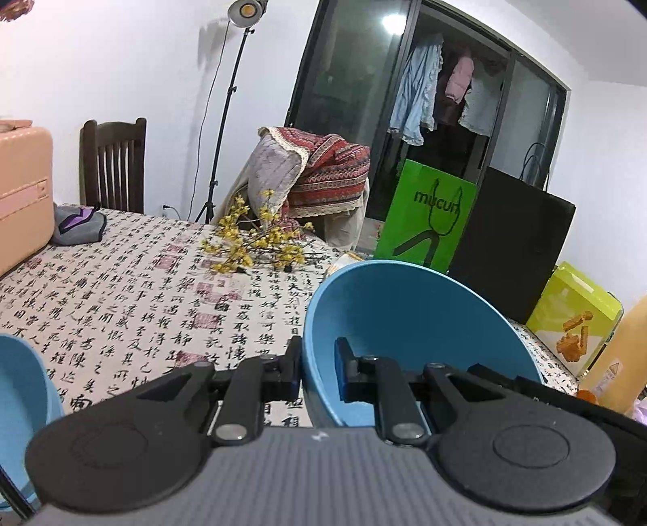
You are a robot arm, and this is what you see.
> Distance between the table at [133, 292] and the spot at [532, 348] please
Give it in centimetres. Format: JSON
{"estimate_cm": 82.0}
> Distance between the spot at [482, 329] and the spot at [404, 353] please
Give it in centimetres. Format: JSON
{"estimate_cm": 6.0}
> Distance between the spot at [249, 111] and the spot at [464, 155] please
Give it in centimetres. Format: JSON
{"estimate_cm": 283.5}
